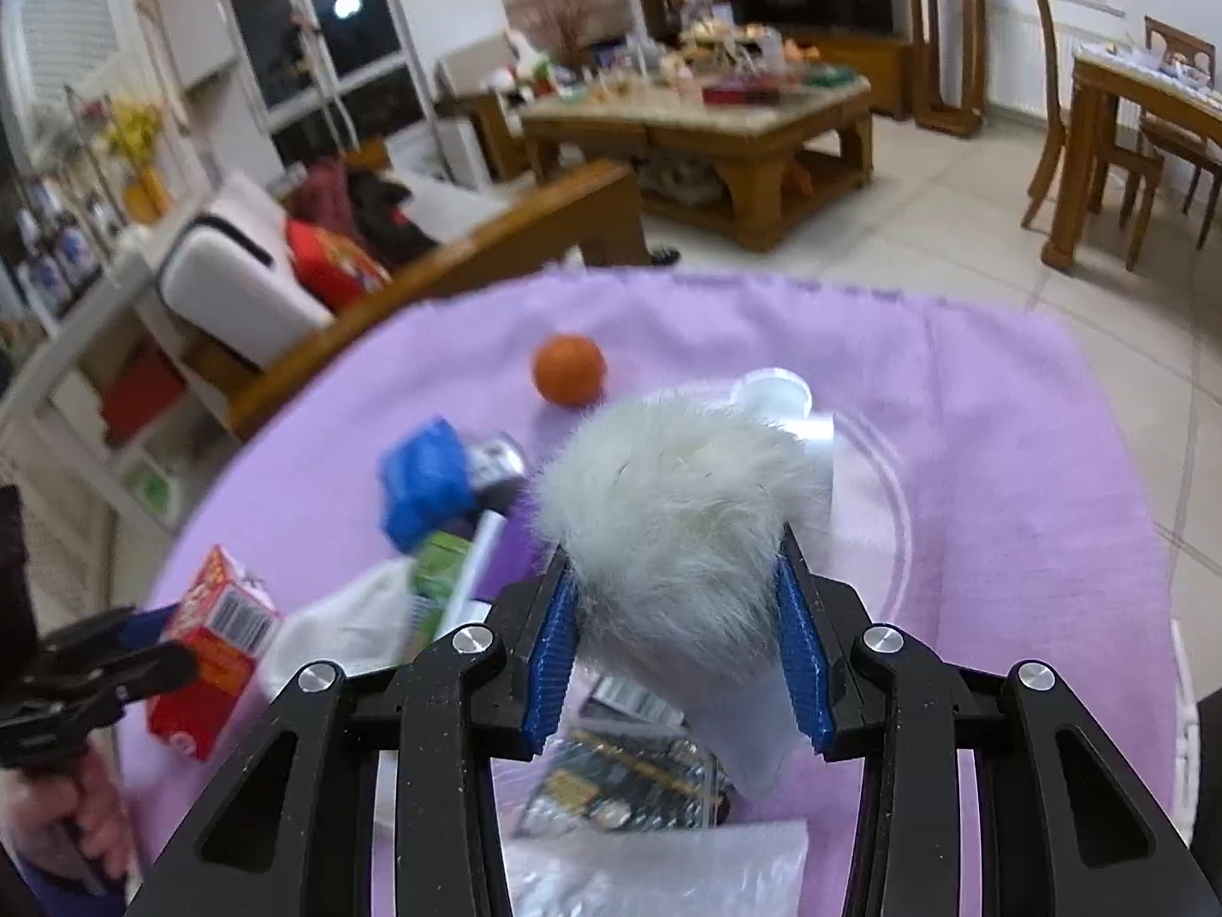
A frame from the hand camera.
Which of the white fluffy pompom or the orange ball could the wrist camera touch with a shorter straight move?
the white fluffy pompom
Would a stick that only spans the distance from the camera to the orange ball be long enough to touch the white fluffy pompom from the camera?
yes
